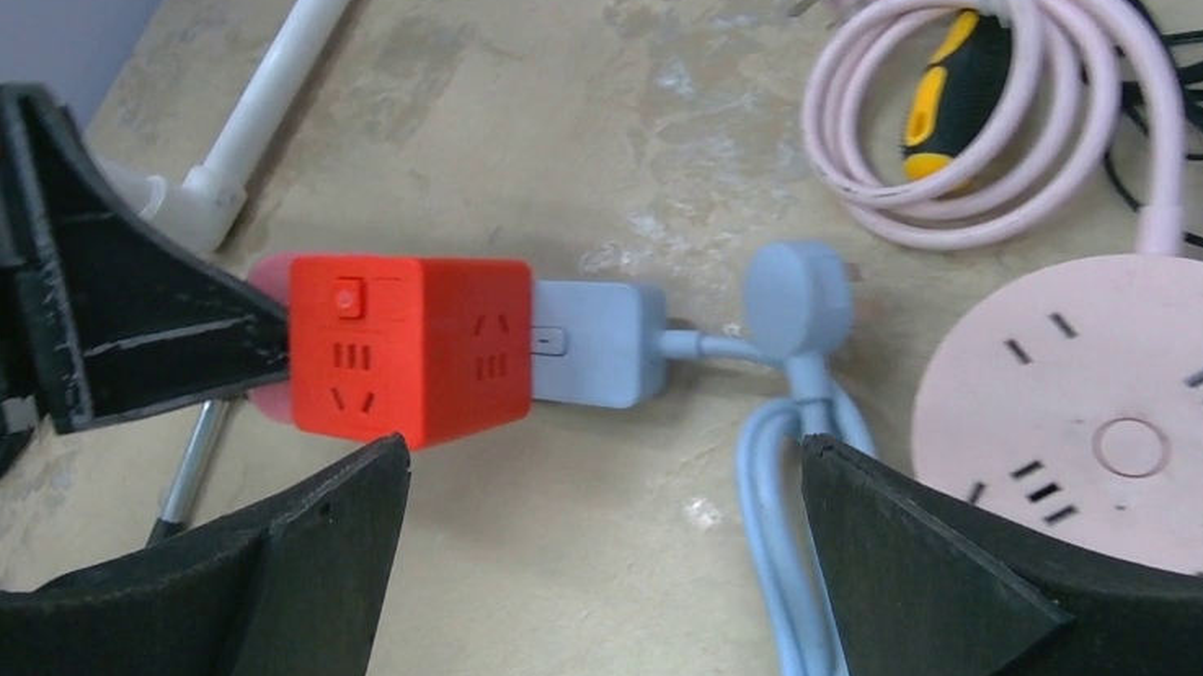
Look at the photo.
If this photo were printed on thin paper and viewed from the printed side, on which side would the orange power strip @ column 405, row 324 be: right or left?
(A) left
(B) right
A
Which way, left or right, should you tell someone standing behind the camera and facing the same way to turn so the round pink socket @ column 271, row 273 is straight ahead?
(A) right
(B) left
B
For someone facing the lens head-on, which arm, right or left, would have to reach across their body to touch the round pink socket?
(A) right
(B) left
B
